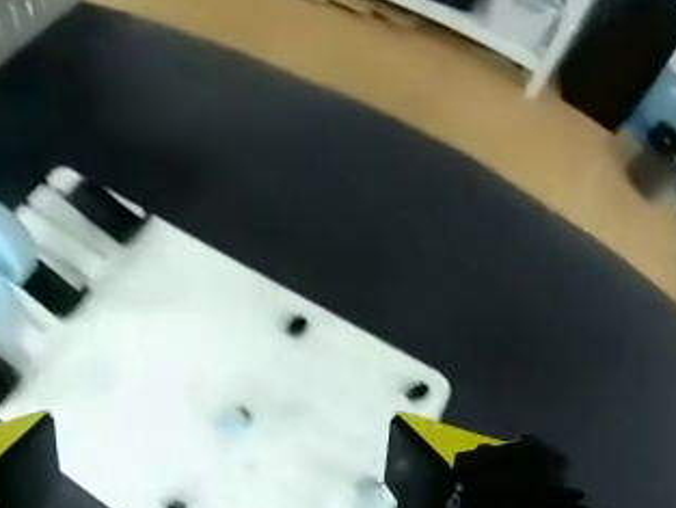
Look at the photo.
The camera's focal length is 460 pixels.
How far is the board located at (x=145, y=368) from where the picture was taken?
227 millimetres

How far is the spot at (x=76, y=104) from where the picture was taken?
311 millimetres

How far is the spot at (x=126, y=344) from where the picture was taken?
230 millimetres

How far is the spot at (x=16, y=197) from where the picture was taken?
261 millimetres

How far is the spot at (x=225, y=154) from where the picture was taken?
314 millimetres

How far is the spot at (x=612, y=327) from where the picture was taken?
322 millimetres

